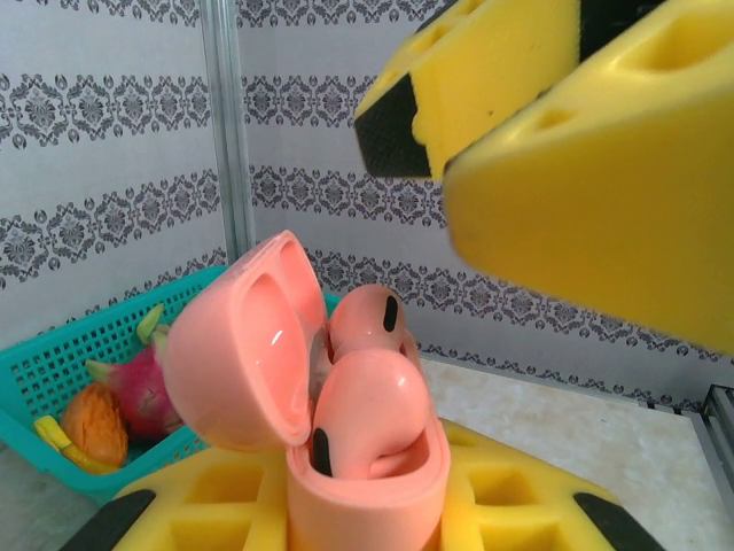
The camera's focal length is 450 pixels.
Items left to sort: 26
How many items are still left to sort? There are 26 items left to sort.
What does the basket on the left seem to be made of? It seems to be made of plastic.
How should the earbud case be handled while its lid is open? Keep it upright and grip it gently so the earbuds don't fall out.
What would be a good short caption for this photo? Open pink earbud case near a teal basket
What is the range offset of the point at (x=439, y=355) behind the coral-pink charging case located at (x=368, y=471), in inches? 26.5
